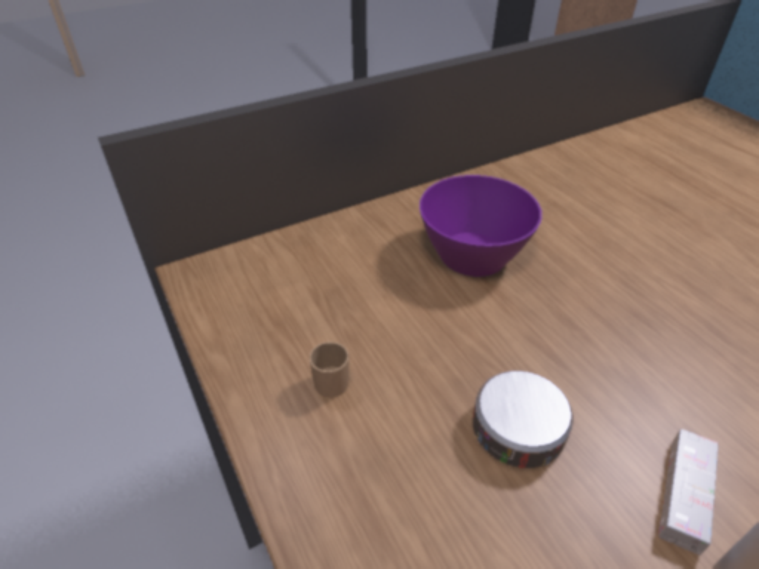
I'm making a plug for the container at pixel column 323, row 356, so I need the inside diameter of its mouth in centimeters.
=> 3.4
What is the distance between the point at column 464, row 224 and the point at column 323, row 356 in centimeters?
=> 28.1
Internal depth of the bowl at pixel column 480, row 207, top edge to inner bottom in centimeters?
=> 6.7
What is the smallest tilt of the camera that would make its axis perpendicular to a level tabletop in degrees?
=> 47
